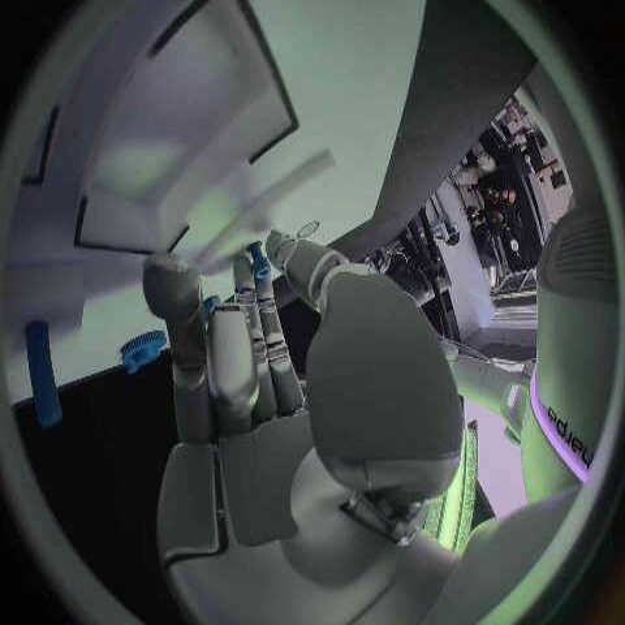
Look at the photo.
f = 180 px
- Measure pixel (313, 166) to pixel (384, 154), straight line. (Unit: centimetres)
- about 6.1 cm
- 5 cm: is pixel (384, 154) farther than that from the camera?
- yes
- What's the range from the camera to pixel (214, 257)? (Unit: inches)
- about 4.5 in
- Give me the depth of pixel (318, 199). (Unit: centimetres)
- about 12.1 cm
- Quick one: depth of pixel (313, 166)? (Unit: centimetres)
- about 8.6 cm
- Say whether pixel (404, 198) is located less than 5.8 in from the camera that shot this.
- no
